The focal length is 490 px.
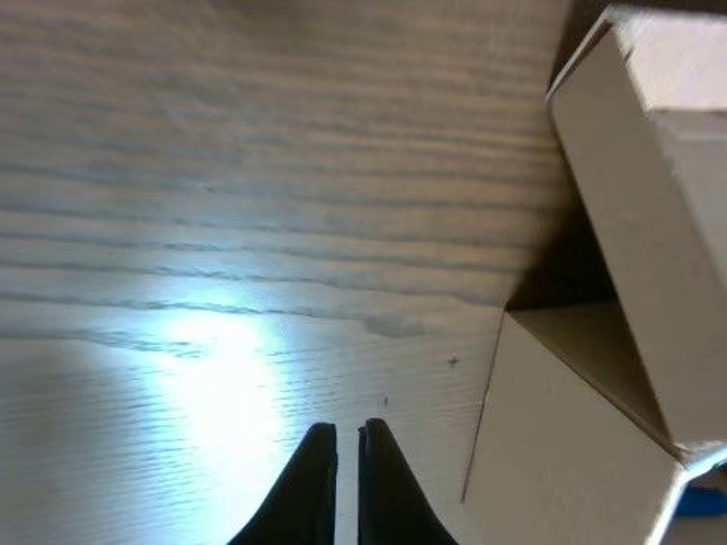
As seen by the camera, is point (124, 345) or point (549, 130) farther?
point (549, 130)

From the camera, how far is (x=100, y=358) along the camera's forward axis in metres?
0.186

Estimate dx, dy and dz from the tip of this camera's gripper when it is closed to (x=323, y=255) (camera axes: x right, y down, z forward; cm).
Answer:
(-1.1, -4.1, 10.3)

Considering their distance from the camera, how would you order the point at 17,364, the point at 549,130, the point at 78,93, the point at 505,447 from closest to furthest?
1. the point at 78,93
2. the point at 17,364
3. the point at 549,130
4. the point at 505,447

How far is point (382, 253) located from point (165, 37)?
111 millimetres

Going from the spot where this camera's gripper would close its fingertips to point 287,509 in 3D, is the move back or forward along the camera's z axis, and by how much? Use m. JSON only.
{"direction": "back", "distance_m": 0.034}

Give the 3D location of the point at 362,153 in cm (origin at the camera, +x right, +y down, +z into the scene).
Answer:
(0.0, -4.5, 18.6)

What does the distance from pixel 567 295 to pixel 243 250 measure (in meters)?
0.162

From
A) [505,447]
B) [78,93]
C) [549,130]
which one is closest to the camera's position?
[78,93]

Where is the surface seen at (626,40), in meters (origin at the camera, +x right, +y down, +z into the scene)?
(0.093, -0.082, 0.177)

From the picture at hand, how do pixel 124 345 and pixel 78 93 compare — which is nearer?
pixel 78 93

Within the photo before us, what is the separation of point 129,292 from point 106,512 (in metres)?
0.112

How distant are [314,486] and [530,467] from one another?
7.43 inches

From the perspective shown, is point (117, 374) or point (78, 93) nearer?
point (78, 93)

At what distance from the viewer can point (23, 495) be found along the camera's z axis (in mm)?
199

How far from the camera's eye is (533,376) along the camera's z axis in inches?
8.67

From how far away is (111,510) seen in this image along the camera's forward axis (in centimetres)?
21.7

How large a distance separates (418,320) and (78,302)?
0.460 ft

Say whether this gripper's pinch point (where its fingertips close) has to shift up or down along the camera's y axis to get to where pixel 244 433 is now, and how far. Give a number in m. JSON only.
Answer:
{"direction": "down", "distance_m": 0.040}

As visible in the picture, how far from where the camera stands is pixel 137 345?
188 mm

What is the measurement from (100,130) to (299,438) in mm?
158

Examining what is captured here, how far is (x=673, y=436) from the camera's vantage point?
0.508 ft

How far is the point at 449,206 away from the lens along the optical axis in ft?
0.681

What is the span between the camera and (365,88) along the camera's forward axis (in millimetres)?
176

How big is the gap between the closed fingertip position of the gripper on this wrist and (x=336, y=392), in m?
0.137

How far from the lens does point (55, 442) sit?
0.194 metres

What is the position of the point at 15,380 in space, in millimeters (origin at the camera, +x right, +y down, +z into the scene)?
(-131, 41, 178)
